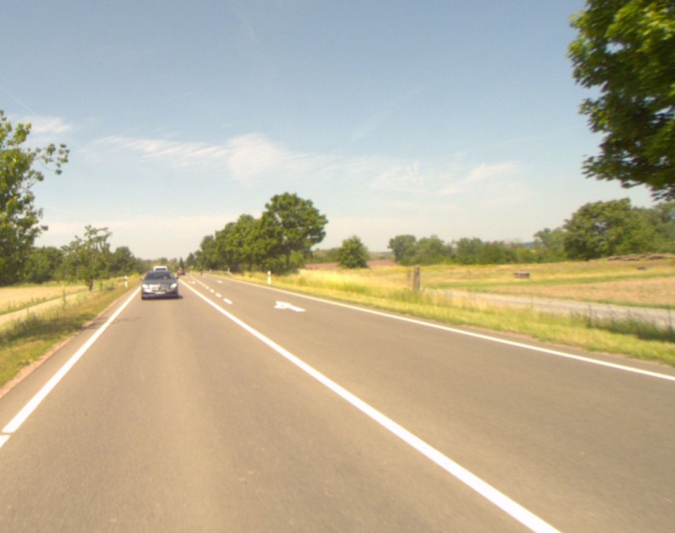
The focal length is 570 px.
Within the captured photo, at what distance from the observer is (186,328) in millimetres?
14636

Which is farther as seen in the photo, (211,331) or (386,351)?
(211,331)

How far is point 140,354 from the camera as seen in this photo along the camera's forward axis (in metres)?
10.3

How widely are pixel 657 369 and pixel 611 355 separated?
37.0 inches

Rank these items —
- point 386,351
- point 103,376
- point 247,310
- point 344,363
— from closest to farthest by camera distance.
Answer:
1. point 103,376
2. point 344,363
3. point 386,351
4. point 247,310

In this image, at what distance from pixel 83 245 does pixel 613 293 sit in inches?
1353

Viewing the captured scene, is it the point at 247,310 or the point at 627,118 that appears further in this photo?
the point at 247,310

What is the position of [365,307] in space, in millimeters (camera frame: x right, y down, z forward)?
(672, 1423, 21301)

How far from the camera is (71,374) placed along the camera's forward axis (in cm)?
819

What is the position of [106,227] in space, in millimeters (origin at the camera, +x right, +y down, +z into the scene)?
(-18939, -3302, 43844)

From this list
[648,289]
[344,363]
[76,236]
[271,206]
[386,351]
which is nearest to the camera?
[344,363]

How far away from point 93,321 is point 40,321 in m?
2.10

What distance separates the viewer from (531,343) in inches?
484

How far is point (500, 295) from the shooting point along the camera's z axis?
32.5 metres

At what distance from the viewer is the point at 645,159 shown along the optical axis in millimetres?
11333

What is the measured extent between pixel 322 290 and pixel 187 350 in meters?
21.3

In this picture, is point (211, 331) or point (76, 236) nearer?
point (211, 331)

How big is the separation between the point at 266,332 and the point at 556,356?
594cm

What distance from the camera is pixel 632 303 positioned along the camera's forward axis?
27335 mm

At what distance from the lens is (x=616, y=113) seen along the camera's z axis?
1116 centimetres

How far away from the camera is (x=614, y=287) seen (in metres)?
37.8

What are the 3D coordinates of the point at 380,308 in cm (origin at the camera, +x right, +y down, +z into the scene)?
(110, 139, 2013)

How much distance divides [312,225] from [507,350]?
43724mm
